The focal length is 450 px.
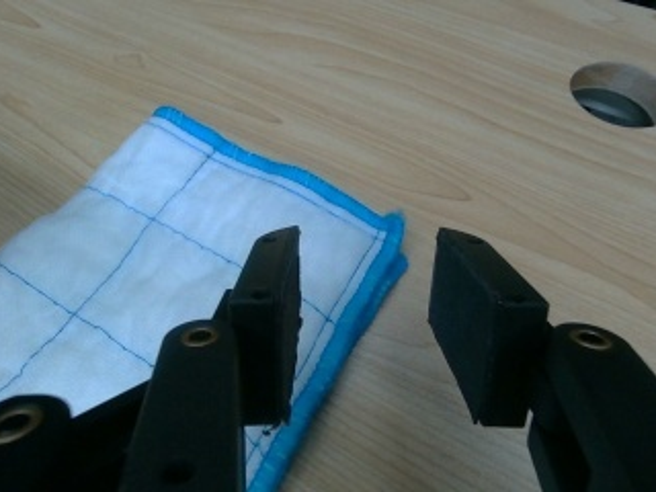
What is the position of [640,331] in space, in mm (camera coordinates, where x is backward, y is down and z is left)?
(-162, 31, -113)

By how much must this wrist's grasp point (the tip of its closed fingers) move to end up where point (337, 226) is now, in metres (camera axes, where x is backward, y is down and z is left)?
(-0.063, -0.014, 0.004)

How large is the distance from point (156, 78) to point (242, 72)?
0.05 m

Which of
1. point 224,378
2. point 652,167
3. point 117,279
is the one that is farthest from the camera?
point 652,167

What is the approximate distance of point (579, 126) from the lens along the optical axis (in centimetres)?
21.7

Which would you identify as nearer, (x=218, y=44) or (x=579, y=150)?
(x=579, y=150)

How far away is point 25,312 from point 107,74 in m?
0.15

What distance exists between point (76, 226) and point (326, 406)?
12.0 centimetres

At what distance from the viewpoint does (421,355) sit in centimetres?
15.9

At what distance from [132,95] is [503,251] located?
0.20 m

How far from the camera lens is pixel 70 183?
204 mm

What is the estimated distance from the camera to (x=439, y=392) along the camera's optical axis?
0.15m

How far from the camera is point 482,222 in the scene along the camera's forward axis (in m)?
0.19

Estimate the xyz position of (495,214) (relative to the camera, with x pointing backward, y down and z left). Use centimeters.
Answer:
(-19.1, -1.4, -7.1)

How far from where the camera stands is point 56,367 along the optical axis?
0.15 m

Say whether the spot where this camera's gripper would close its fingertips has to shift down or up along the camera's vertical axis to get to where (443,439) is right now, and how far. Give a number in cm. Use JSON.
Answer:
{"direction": "down", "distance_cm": 5.6}

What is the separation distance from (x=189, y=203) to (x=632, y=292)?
17.6 centimetres

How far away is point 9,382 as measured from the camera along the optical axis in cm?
14.6

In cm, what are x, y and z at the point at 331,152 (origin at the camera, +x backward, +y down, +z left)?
(-21.1, -4.4, -0.1)

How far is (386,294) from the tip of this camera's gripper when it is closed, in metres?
0.06

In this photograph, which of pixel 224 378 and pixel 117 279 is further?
pixel 117 279

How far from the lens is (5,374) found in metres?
0.15

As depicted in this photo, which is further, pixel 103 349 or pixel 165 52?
pixel 165 52

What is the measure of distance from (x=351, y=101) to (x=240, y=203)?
9.0 centimetres

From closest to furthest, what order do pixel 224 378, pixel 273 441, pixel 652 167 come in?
pixel 224 378 < pixel 273 441 < pixel 652 167

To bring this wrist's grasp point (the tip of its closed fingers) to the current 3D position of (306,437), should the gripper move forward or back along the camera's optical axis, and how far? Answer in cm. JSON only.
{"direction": "forward", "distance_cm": 3.2}

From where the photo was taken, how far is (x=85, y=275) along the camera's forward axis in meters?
0.17
